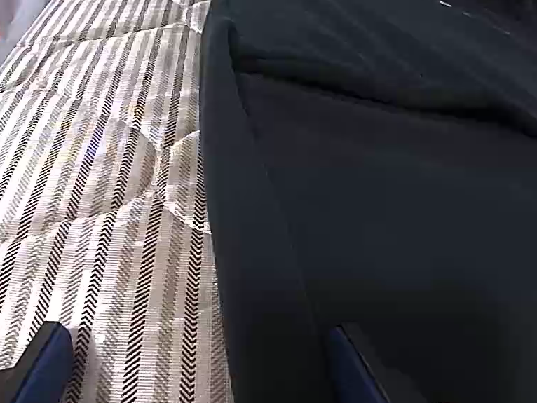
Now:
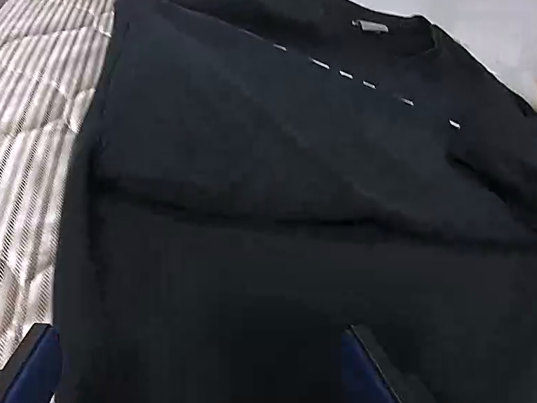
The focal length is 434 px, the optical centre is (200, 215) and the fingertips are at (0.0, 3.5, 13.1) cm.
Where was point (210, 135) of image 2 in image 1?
[339, 30]
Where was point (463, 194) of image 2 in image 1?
out of view
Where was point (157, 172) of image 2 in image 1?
[297, 53]
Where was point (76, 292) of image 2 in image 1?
[233, 144]
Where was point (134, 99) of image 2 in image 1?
out of view
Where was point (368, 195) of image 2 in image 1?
[493, 92]
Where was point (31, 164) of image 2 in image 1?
[157, 52]
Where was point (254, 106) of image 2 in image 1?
[373, 12]
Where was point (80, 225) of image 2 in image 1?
[227, 86]
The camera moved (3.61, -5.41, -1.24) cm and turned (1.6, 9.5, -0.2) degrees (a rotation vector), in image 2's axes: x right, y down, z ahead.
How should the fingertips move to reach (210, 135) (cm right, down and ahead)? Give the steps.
In image 1: (339, 30)
Lens distortion: too large to triangulate
Estimated depth ≈ 25.0 cm
Right of the camera = (x - centre x) · depth / focal length = (210 - 200) · 25.0 / 434 = 0.6 cm
Down from the camera = (y - centre y) · depth / focal length = (135 - 215) · 25.0 / 434 = -4.6 cm
Offset = (right, down, depth) - fingertips = (0.6, -4.6, 25.0) - (0.0, 3.5, 13.1) = (0.6, -8.1, 11.9) cm
Between the fingers? no
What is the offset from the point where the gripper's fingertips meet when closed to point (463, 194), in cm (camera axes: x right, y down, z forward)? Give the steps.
In image 1: out of view, so can't triangulate
Estimated depth ≈ 28.0 cm
Right of the camera ≈ 19.5 cm
Down from the camera ≈ -1.6 cm
Offset = (right, down, depth) - fingertips = (19.5, -1.6, 28.0) - (0.0, 3.5, 13.1) = (19.5, -5.1, 14.9) cm
Between the fingers? no
